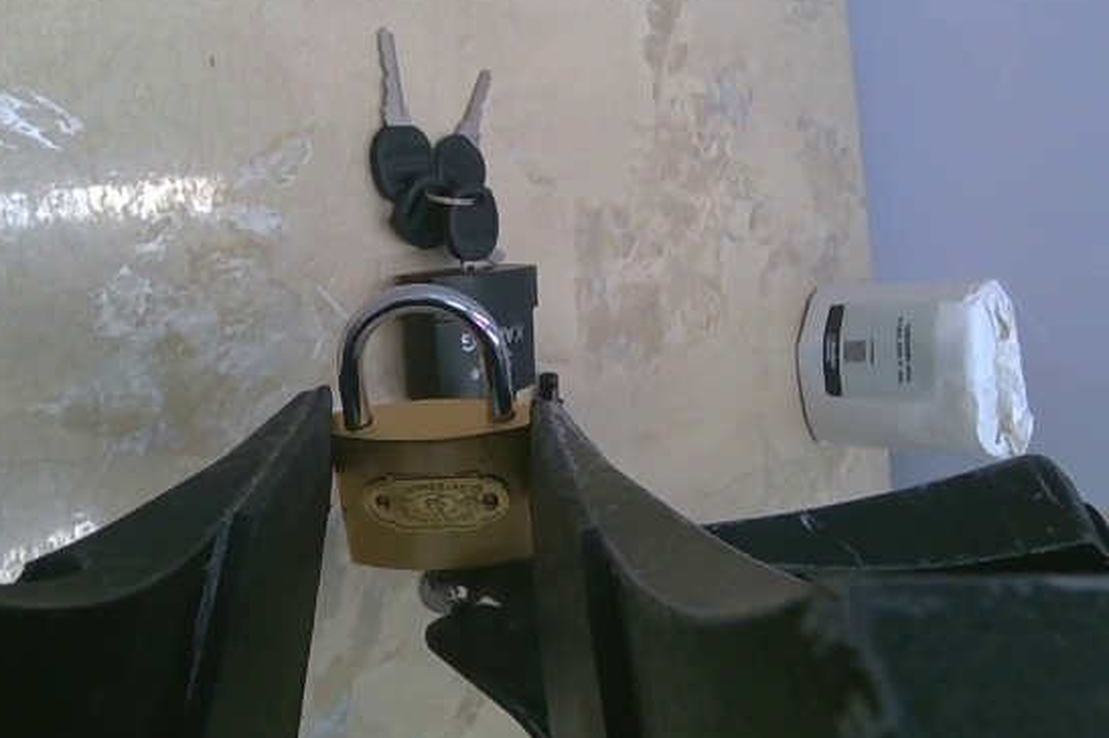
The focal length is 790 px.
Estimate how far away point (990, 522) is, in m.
0.152
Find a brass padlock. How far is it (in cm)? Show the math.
Pixel: (430, 471)
Endpoints: (431, 284), (431, 568)
Apparent size = 568 - 284 = 284 px
Physical size ≈ 5.5 cm
Distance from the camera = focal length × physical size / apparent size = 790 × 5.5 / 284 = 15.3 cm
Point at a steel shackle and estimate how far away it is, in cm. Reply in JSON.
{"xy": [408, 299], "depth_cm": 14.5}
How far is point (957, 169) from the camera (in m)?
0.640
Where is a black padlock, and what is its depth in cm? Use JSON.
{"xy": [445, 367], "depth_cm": 27.9}
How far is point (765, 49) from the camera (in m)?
0.518
